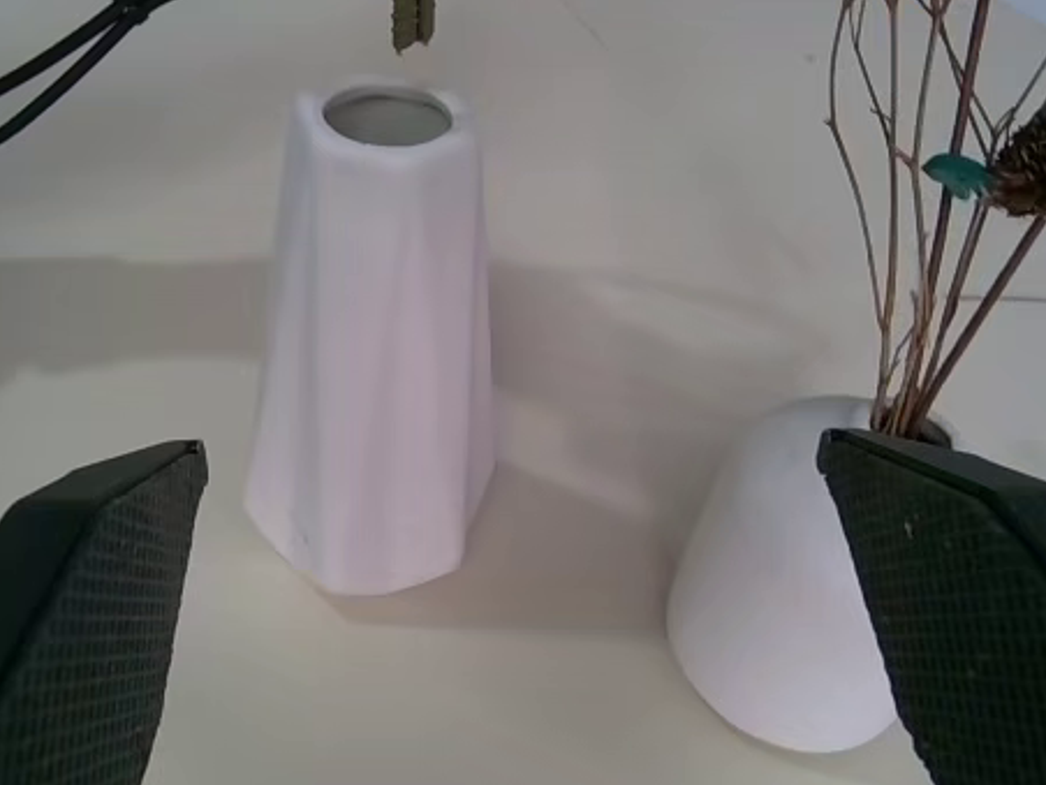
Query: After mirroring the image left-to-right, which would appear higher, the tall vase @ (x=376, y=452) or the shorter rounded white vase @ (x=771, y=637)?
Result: The tall vase
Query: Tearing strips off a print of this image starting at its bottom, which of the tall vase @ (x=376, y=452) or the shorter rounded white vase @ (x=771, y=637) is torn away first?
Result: The shorter rounded white vase
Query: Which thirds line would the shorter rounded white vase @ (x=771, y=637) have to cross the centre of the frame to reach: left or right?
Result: Left
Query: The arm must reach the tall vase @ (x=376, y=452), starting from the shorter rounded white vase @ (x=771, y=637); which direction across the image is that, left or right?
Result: Left
